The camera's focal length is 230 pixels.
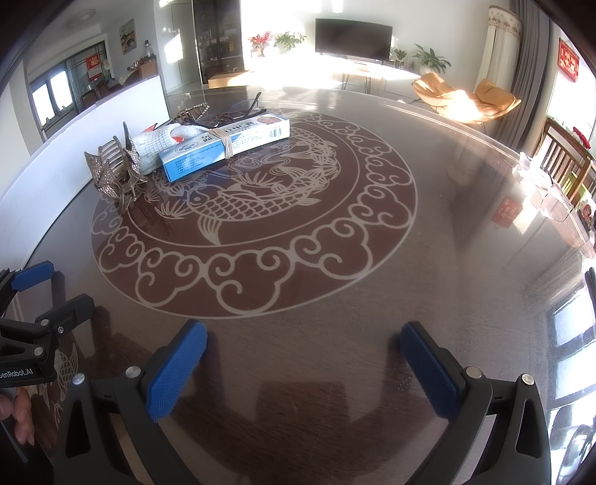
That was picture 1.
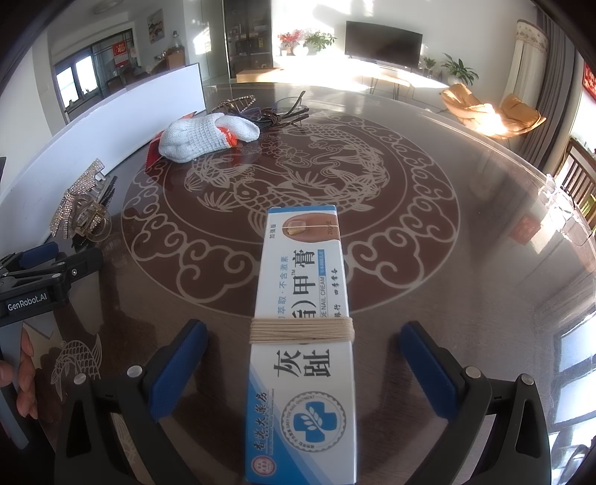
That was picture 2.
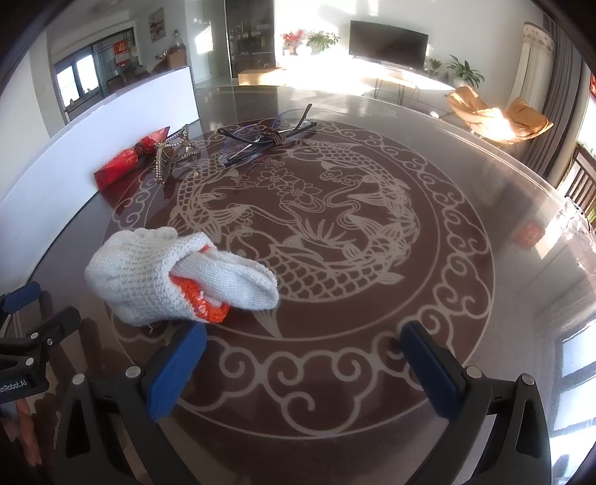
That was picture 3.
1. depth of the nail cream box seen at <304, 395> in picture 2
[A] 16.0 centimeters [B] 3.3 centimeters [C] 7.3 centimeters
C
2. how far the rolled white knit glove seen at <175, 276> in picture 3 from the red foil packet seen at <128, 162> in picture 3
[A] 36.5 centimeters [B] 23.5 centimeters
B
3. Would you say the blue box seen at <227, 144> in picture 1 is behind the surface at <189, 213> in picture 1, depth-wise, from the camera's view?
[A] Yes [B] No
A
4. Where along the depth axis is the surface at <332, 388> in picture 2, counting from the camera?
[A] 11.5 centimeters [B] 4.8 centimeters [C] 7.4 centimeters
C
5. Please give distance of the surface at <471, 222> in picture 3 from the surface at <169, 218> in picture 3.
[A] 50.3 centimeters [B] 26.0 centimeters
B
